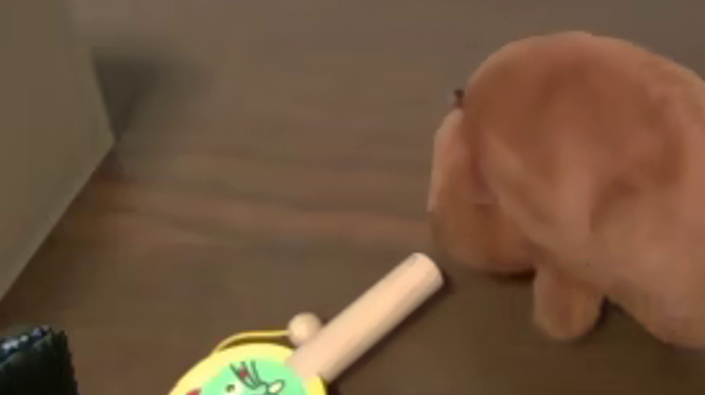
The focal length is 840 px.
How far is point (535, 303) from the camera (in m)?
0.279
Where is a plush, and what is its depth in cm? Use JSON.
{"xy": [597, 166], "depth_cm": 24.6}
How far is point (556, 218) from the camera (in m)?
0.252
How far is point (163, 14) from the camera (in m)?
0.447
